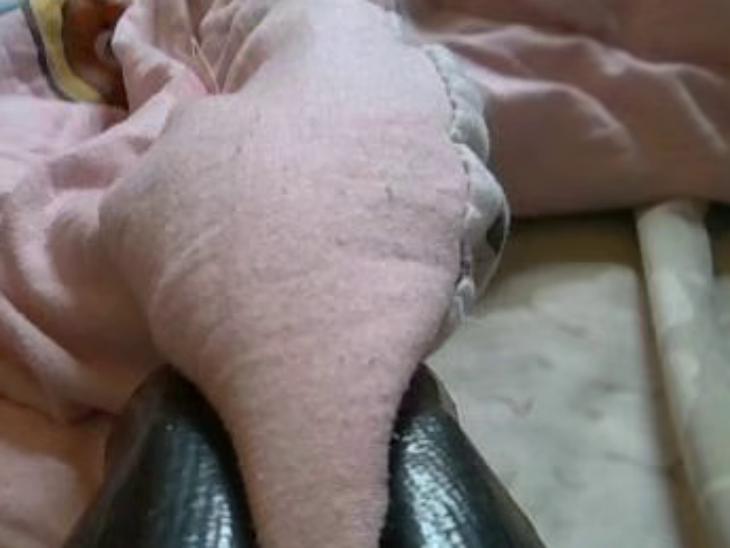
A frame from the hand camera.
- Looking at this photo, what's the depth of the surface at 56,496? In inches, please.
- Roughly 5.0 in
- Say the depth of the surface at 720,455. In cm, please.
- Roughly 21.9 cm
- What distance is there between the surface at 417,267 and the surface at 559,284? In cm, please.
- Roughly 21.4 cm
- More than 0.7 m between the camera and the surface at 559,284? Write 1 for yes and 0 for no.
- 0
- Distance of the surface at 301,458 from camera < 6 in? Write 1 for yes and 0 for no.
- 1
